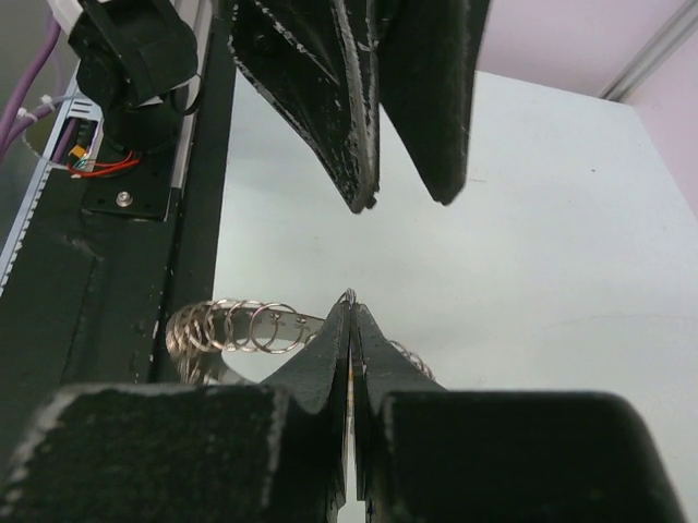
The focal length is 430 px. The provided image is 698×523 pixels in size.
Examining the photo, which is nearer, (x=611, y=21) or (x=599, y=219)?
(x=599, y=219)

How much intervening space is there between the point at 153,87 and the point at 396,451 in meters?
0.391

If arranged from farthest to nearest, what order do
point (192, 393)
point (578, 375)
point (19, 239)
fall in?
point (578, 375), point (19, 239), point (192, 393)

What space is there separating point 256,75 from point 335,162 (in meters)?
0.049

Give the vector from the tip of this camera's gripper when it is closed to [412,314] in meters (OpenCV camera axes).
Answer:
(0.060, 0.034, 0.281)

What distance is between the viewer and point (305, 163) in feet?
1.616

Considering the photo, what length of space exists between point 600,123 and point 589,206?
206mm

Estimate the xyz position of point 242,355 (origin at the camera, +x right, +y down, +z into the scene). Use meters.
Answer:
(-0.096, 0.079, 0.366)

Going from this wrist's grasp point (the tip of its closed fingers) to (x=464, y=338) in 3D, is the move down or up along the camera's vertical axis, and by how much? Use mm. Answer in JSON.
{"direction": "down", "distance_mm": 58}

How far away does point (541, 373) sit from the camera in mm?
436

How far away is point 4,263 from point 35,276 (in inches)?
1.09

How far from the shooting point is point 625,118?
2.389 ft

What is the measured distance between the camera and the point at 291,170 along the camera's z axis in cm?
48.2

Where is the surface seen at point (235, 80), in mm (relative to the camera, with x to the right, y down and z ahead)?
(-149, -232, 532)

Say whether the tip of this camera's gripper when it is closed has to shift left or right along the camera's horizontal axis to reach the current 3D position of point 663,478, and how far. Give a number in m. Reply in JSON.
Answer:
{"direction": "right", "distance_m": 0.024}

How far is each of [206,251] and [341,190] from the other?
307mm

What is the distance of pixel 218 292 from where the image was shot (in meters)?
0.388

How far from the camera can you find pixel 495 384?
16.37 inches

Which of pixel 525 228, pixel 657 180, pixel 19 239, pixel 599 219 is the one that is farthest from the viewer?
pixel 657 180

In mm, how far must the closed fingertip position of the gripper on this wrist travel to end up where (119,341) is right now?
274

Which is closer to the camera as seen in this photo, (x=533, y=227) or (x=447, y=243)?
(x=447, y=243)

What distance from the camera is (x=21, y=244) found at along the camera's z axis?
0.360 meters

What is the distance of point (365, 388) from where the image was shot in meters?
0.077

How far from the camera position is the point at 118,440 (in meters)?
0.032

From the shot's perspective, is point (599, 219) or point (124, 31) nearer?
point (124, 31)

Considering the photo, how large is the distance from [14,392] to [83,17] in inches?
11.05

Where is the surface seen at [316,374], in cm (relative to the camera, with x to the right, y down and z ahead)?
(-0.7, 2.2, 8.6)
